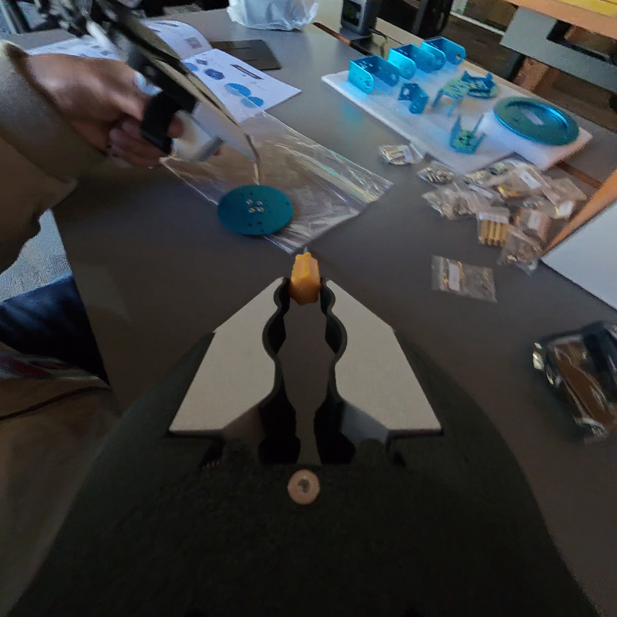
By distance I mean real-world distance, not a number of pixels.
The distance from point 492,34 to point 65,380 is 480.0 cm.
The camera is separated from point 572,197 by 31.4 cm.
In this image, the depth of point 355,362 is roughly 8.3 cm.
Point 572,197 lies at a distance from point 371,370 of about 41.1 cm.
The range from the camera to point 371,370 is 8.0 cm.
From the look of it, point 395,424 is 6.5 cm from the camera.
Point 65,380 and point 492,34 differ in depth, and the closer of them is point 65,380.
